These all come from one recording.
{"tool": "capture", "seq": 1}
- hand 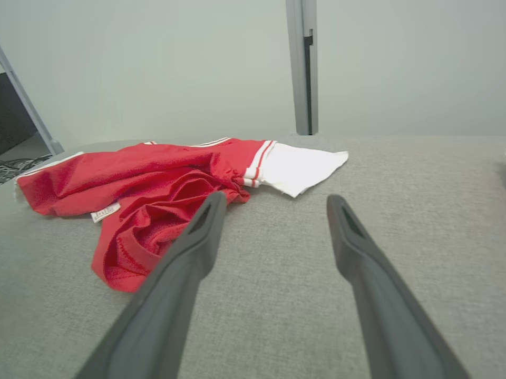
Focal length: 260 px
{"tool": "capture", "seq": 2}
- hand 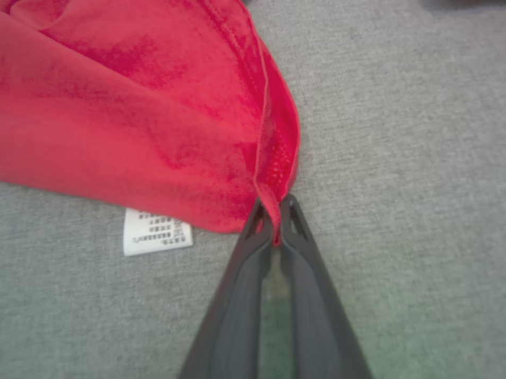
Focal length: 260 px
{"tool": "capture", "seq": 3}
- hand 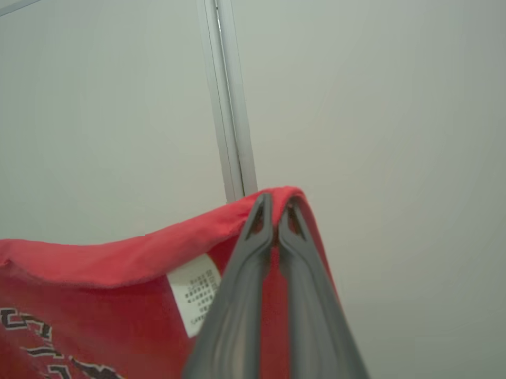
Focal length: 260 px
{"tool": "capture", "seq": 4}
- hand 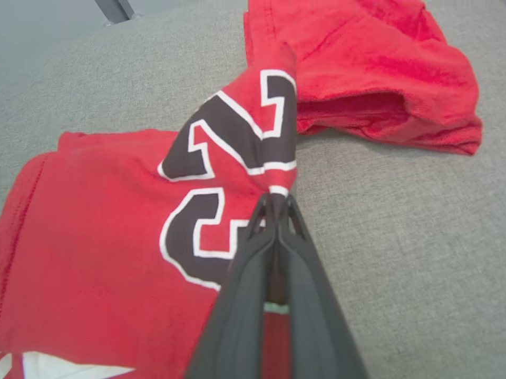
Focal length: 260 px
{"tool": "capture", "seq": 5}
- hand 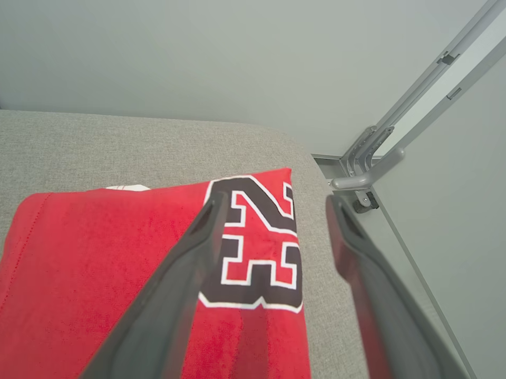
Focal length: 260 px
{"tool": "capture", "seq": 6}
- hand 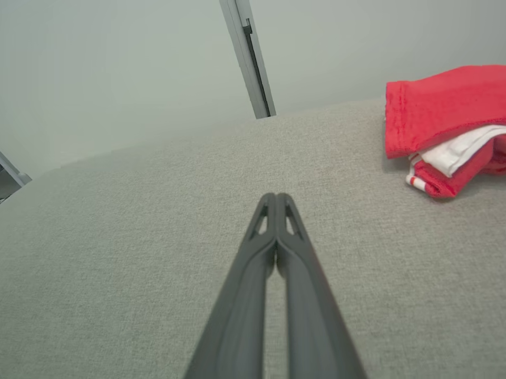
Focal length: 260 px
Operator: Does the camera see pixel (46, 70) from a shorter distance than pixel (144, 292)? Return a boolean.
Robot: False
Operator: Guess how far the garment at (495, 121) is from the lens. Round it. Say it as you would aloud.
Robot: Eighteen centimetres.
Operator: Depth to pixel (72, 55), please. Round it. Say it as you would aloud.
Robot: Seventy-five centimetres.
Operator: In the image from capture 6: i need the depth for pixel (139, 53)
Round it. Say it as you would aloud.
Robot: Seventy-two centimetres.
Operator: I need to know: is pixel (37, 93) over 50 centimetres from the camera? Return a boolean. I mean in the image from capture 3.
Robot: True
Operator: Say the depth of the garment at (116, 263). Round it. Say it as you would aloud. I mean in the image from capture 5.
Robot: Eighteen centimetres.
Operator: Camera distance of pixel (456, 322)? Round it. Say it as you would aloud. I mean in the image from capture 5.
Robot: Fifty-one centimetres.
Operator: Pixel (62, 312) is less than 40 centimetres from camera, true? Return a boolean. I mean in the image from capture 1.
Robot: True
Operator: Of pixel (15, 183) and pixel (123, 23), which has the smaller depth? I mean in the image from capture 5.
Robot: Pixel (15, 183).
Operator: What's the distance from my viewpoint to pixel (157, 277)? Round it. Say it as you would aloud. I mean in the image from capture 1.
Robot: Seven centimetres.
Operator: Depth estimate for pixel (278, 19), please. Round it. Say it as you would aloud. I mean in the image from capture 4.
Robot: Nineteen centimetres.
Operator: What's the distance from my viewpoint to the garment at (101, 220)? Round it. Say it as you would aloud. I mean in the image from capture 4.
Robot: Sixteen centimetres.
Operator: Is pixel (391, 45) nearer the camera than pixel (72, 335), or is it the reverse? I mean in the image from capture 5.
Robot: Pixel (72, 335).
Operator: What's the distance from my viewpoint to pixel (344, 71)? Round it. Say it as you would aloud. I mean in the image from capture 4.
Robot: Sixteen centimetres.
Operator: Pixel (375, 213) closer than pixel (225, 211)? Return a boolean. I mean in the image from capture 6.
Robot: True
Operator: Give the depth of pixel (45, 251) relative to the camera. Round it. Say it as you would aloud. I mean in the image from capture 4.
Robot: Sixteen centimetres.
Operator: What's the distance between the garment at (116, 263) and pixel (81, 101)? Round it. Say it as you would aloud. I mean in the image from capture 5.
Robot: Fifty-three centimetres.
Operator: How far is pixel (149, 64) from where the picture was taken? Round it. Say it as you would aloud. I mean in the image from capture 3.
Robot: Fifty-nine centimetres.
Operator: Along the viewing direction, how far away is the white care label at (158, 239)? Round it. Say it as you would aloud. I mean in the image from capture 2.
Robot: Ten centimetres.
